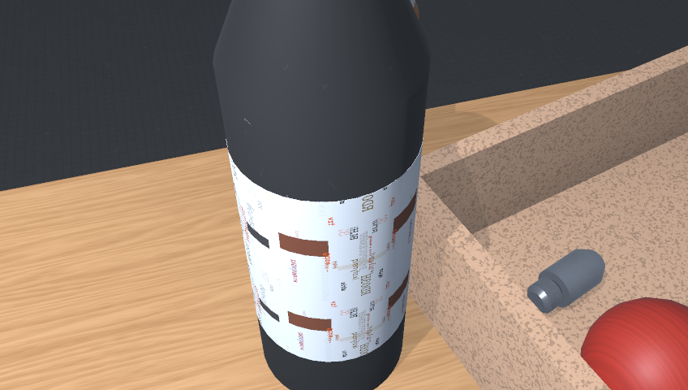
How far into the scene is the plug at (x=567, y=279), counting from the camera? Use cm.

37.9

How far into the scene is the spot at pixel (x=544, y=147), counting from the camera? Use cm.

40.6

How far into the scene is the spot at pixel (x=169, y=106), counting from the camera? Use cm.

195.5

